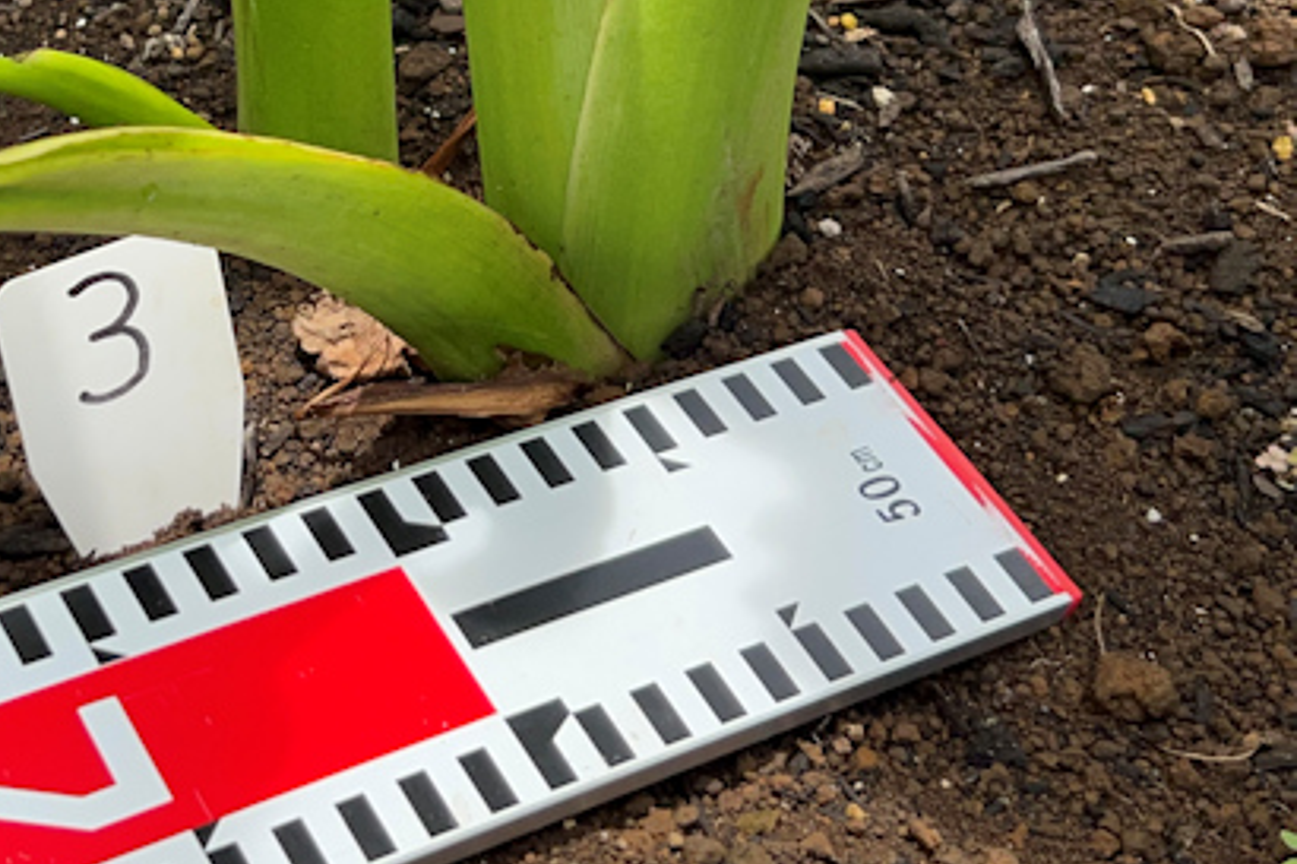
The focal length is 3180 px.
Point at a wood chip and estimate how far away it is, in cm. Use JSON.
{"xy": [457, 397], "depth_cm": 55.9}
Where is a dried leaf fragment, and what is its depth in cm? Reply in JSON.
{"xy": [346, 343], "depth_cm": 58.4}
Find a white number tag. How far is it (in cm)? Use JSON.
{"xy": [124, 387], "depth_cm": 54.7}
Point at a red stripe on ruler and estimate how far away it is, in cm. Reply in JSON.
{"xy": [966, 469], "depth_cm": 55.6}
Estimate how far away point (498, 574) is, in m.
0.541
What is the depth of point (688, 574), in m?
0.541
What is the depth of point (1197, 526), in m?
0.556
